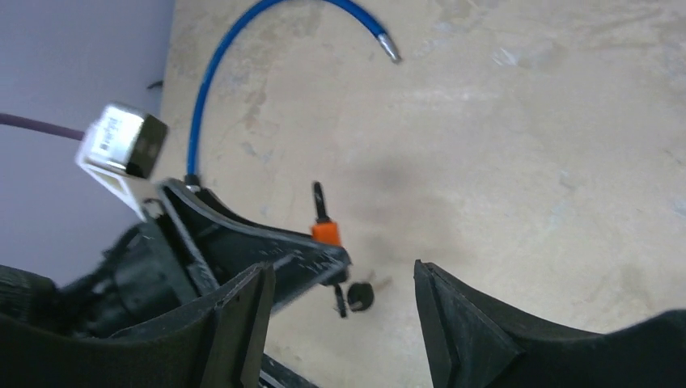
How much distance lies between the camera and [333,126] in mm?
400

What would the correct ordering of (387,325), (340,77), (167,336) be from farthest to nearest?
1. (340,77)
2. (387,325)
3. (167,336)

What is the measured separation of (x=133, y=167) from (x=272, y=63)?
0.984ft

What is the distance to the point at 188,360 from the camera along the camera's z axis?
6.8 centimetres

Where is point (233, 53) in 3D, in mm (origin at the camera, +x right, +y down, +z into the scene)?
(-175, -219, 527)

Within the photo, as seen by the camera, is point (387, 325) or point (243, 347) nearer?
point (243, 347)

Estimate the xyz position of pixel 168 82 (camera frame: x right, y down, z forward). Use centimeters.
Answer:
(-33.5, -21.5, 64.6)

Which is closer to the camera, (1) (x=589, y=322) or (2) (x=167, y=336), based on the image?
(2) (x=167, y=336)

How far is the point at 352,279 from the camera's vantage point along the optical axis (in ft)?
1.220

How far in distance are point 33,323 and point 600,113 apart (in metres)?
0.372

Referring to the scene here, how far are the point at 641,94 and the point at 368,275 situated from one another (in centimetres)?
26.5

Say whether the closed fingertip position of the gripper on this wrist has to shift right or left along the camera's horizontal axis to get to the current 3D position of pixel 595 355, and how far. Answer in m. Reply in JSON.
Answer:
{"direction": "right", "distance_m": 0.034}

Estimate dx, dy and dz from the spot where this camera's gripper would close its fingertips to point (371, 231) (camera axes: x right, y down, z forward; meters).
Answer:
(0.025, 0.007, 0.213)

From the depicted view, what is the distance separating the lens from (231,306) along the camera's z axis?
0.094 meters

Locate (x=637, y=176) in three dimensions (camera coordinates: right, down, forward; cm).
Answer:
(19.6, -1.5, 23.6)

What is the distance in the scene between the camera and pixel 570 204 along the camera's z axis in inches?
10.18

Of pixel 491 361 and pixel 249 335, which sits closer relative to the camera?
pixel 491 361

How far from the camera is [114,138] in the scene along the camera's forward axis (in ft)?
0.695

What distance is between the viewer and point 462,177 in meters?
0.308

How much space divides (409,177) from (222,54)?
0.383 metres

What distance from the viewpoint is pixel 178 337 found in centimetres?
6.7

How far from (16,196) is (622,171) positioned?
77.6cm

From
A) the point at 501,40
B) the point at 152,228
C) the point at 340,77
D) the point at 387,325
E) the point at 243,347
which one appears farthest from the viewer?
the point at 340,77

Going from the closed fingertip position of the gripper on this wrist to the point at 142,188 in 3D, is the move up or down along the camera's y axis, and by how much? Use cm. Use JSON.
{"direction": "up", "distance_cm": 3.2}

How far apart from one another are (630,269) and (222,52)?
1.848 feet

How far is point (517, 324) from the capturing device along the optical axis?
7.5 cm

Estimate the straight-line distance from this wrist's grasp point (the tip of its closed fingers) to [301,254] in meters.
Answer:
0.082
